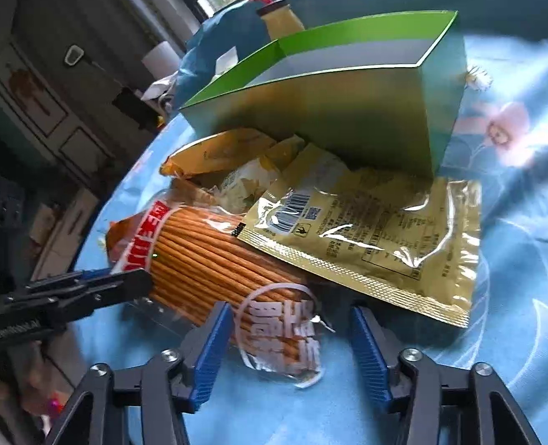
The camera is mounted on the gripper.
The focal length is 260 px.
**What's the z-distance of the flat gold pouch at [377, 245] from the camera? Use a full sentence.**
The flat gold pouch at [377, 245] is at a depth of 4.3 inches.

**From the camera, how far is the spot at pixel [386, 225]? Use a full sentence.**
The distance from the camera to the spot at pixel [386, 225] comes out to 4.5 inches.

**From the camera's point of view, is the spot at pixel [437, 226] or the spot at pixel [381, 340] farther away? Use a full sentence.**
When the spot at pixel [381, 340] and the spot at pixel [437, 226] are compared by camera distance, the farther is the spot at pixel [437, 226].

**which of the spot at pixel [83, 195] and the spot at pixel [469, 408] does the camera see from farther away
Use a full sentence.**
Given the spot at pixel [83, 195] and the spot at pixel [469, 408], the farther one from the lens is the spot at pixel [83, 195].

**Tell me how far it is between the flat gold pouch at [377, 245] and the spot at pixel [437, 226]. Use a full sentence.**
The 3D distance between the flat gold pouch at [377, 245] and the spot at pixel [437, 226] comes to 1.3 inches.

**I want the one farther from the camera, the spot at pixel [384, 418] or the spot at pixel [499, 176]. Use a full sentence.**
Between the spot at pixel [384, 418] and the spot at pixel [499, 176], the one lying at greater depth is the spot at pixel [499, 176].

